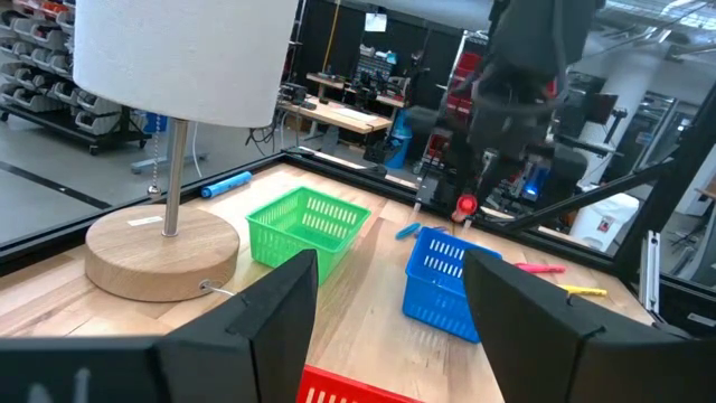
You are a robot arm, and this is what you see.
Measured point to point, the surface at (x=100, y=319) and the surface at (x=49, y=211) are 225.6 cm apart.
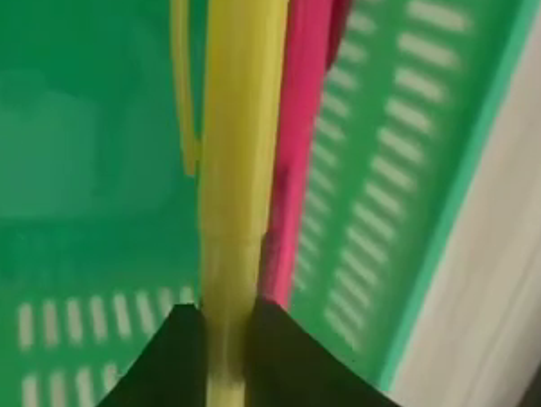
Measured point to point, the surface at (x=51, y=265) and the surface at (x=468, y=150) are 11.5 cm apart.
